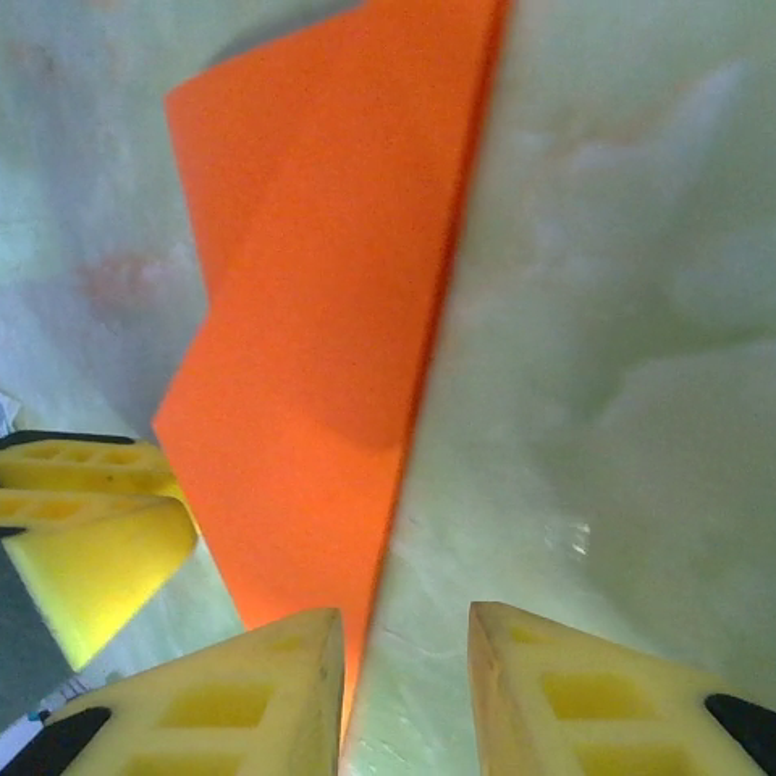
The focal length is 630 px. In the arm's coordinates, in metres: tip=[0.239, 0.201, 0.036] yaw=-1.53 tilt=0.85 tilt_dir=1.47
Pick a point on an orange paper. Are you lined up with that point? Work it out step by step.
Orange paper: pixel (327, 144)
Going straight down, the gripper lands at: (511, 567)
Gap right in the image ≈ -0.039 m
Gap up in the image ≈ 0.071 m
Image right, in the arm's axes = (cos(yaw), sin(yaw)) = (cos(-1.53), sin(-1.53)) = (0.041, -0.999)
Image up, in the arm's axes = (-sin(yaw), cos(yaw)) = (0.999, 0.041)
Move = gap right × image right + gap up × image up = -0.039 × (0.041, -0.999) + 0.071 × (0.999, 0.041) = (0.069, 0.042) m
Target = tip + move = (0.239, 0.201) + (0.069, 0.042) = (0.308, 0.243) m
Distance to move = √(0.069² + 0.042²) = 0.081 m
Lined up (within 0.02 m)? 0.081 ≥ 0.02, so no
